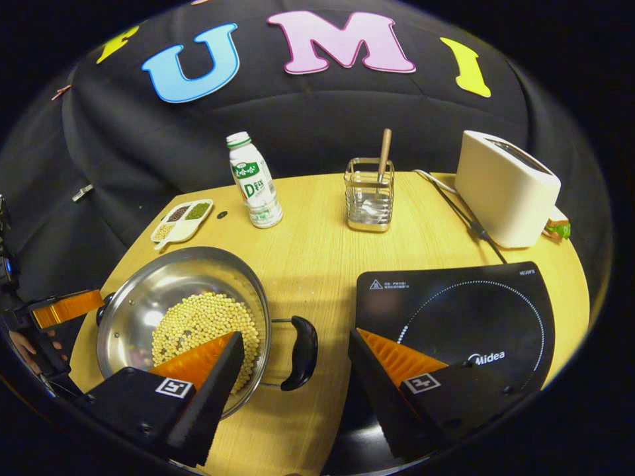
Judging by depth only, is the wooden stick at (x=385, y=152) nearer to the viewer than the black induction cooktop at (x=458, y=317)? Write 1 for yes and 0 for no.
0

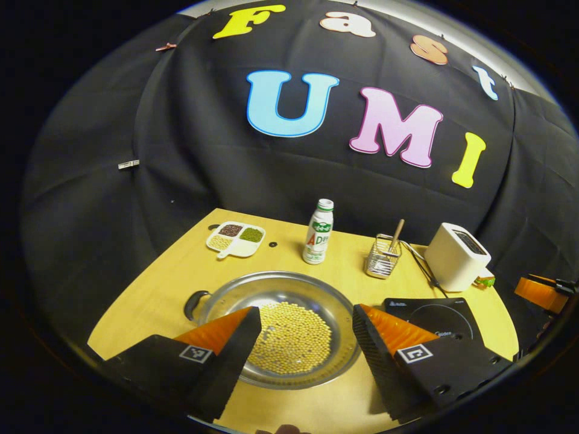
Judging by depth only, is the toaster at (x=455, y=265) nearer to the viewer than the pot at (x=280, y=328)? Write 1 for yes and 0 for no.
0

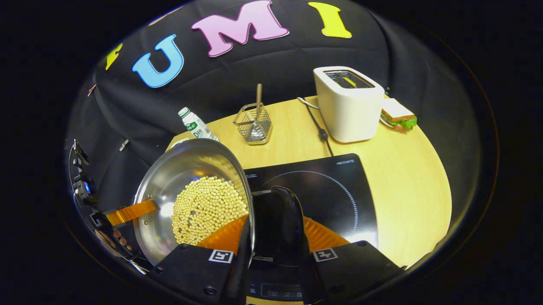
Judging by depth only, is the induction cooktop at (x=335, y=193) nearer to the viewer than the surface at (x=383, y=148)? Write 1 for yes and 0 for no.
1

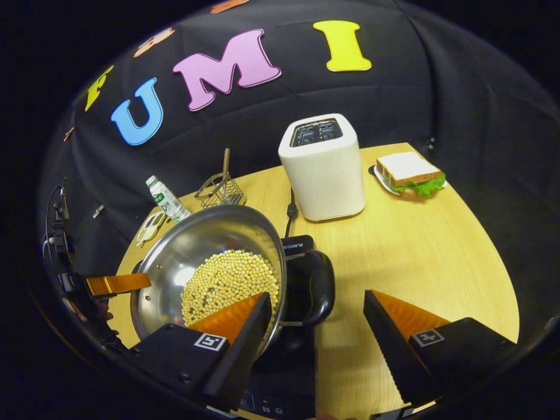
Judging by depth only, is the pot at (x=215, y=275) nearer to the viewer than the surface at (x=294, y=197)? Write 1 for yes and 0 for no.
1

